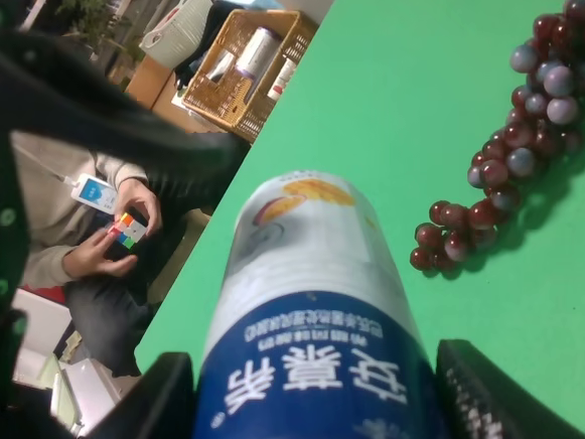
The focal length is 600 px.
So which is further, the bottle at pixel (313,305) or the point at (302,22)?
point at (302,22)
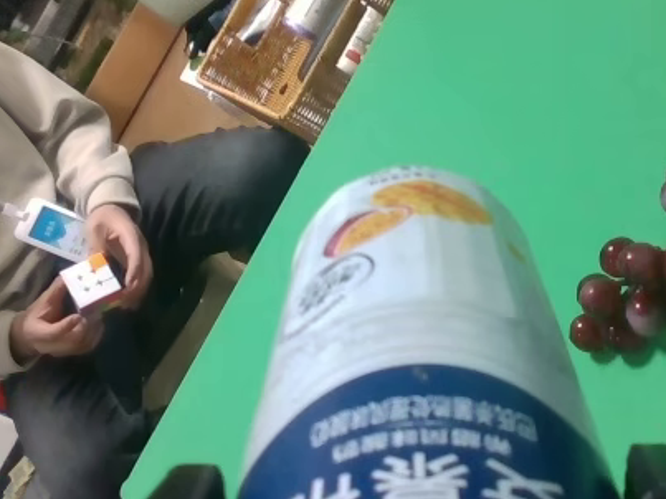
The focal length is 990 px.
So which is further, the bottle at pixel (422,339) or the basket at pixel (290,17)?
basket
